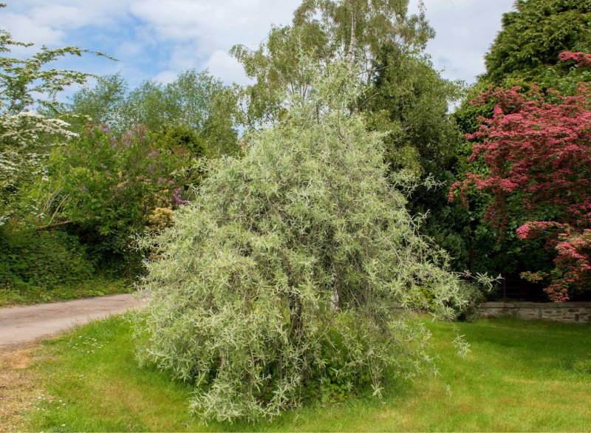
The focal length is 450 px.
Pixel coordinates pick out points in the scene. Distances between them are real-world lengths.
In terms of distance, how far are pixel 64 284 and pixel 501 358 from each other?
9.51 m

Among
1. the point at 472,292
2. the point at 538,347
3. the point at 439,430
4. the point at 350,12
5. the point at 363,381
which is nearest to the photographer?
the point at 439,430

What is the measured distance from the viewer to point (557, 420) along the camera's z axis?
4793mm

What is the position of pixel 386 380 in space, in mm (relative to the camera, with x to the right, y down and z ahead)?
(1134, 2034, 5590)

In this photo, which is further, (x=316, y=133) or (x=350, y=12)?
(x=350, y=12)

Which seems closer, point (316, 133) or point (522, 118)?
point (316, 133)

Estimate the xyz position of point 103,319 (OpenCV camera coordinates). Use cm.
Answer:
(-314, 168, 733)

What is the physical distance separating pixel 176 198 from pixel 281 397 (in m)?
8.94

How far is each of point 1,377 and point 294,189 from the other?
3.76 meters

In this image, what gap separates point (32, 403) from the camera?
4.45 metres

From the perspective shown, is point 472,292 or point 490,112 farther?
point 490,112

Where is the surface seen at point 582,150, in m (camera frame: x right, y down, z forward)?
(4.12, -0.95, 6.45)

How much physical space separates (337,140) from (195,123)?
2780 cm

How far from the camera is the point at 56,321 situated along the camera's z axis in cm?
752

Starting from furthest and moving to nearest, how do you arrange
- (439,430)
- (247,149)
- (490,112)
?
(490,112) > (247,149) > (439,430)

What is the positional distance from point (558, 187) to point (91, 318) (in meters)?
7.97

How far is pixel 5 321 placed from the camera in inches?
292

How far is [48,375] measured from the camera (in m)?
5.04

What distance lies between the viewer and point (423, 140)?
1241cm

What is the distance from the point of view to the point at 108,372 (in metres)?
5.37

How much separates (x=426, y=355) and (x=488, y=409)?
0.91 meters

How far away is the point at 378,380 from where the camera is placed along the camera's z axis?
522cm

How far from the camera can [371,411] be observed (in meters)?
4.85
